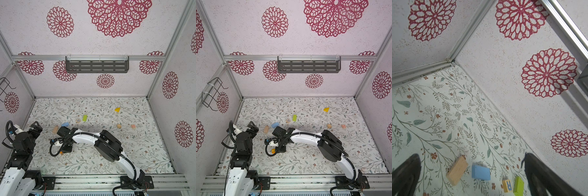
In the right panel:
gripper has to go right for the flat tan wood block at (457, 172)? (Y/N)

N

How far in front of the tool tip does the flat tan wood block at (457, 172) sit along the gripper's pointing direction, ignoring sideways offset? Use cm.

10.6 cm

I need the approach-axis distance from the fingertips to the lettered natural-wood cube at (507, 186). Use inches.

5.4 in

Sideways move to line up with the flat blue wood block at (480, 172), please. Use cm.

right: 2.4 cm

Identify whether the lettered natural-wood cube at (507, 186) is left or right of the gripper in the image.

right

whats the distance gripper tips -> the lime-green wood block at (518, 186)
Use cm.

41.4 cm

